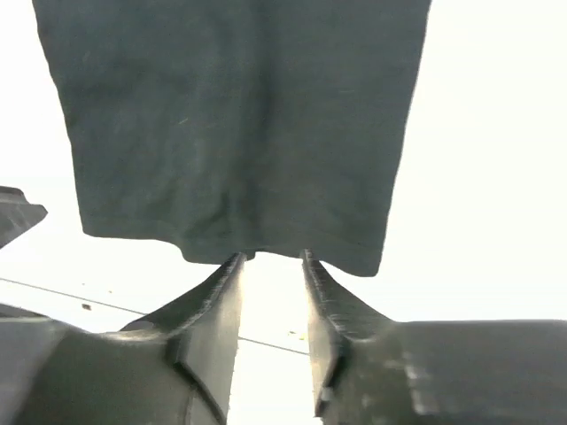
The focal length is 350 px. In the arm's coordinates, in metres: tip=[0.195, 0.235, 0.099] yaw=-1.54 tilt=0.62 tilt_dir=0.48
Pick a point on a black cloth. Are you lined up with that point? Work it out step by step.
Black cloth: pixel (235, 126)
Where the gripper would land if lowered vertically: (310, 211)
Gap right in the picture: about -0.044 m
Gap up in the picture: about 0.050 m
Picture right, in the arm's axes = (cos(yaw), sin(yaw)) = (cos(-1.54), sin(-1.54)) = (0.031, -1.000)
Picture up, in the arm's axes = (-sin(yaw), cos(yaw)) = (1.000, 0.031)
Move = gap right * picture right + gap up * picture up = -0.044 * (0.031, -1.000) + 0.050 * (1.000, 0.031) = (0.049, 0.046) m
New position = tip + move = (0.195, 0.235) + (0.049, 0.046) = (0.244, 0.281) m
Distance to move = sqrt(0.049^2 + 0.046^2) = 0.067 m
Lined up (within 0.02 m)? 0.067 >= 0.02, so no
